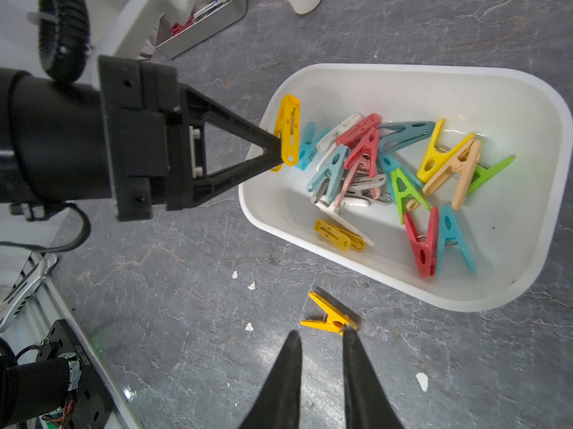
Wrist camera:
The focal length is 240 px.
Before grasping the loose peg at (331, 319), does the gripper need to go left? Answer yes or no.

no

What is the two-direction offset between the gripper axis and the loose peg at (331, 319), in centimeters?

1.3 cm right, then 10.2 cm down

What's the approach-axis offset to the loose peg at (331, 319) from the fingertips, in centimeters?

about 9.8 cm

